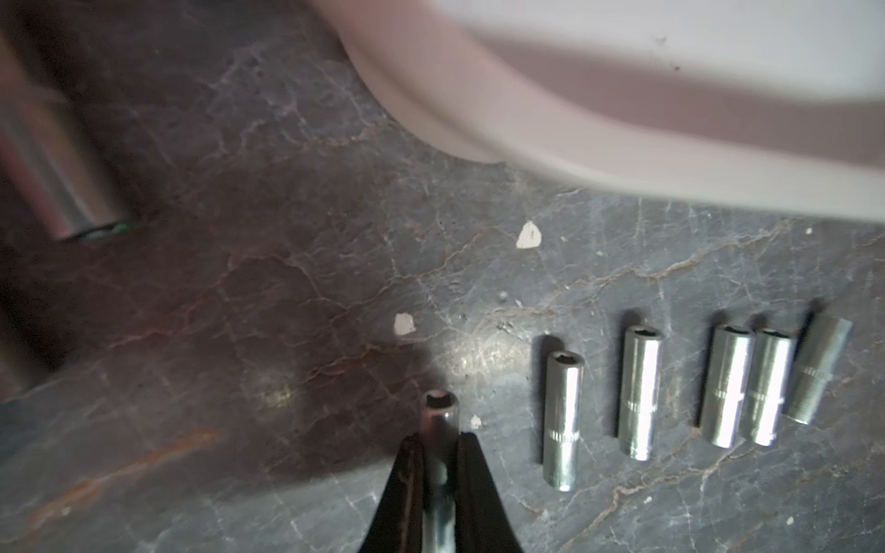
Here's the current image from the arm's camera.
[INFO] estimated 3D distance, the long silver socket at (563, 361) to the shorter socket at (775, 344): 4 in
